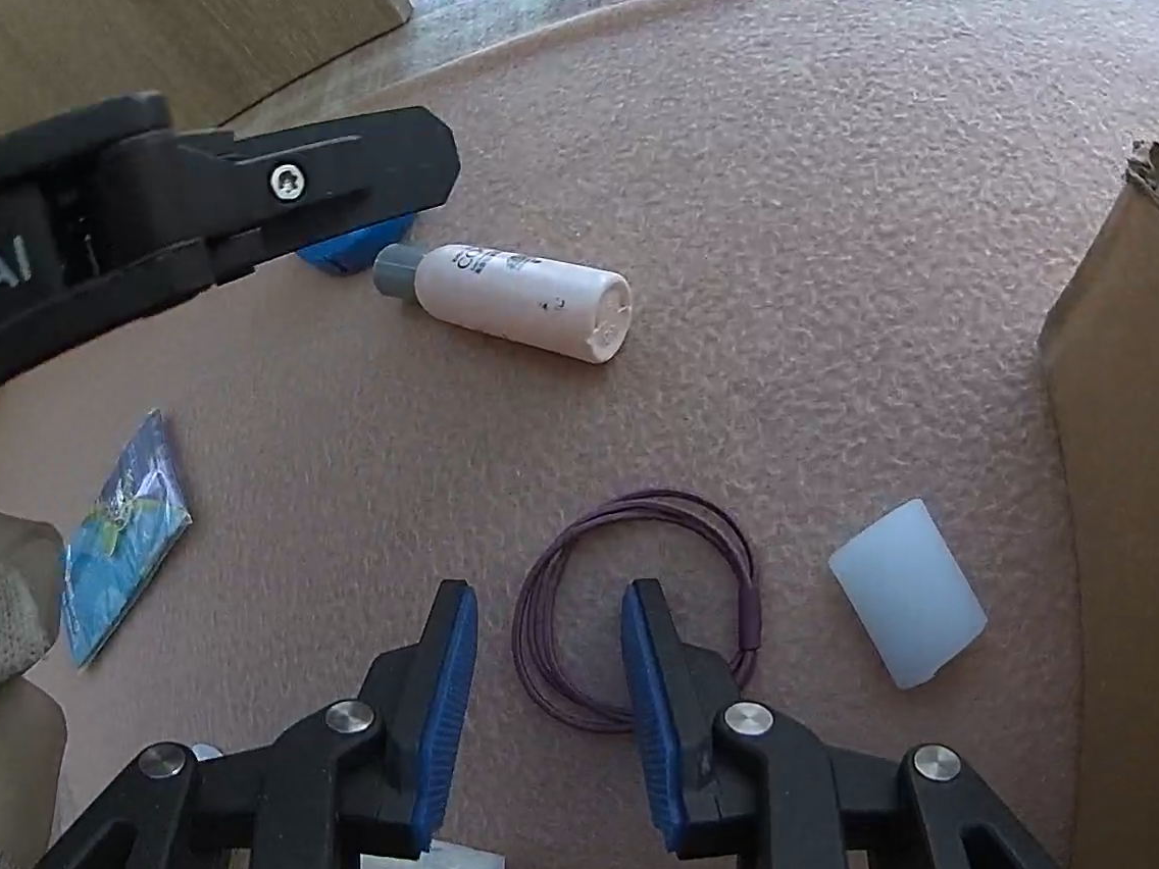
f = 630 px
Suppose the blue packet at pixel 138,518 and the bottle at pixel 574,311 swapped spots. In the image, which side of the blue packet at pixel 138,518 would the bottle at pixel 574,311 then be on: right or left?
left
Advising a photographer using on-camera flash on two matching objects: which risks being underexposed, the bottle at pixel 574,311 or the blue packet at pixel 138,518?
the blue packet
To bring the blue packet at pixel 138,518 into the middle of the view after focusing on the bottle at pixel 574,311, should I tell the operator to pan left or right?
left
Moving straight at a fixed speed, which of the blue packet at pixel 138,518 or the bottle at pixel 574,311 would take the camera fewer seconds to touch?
the bottle
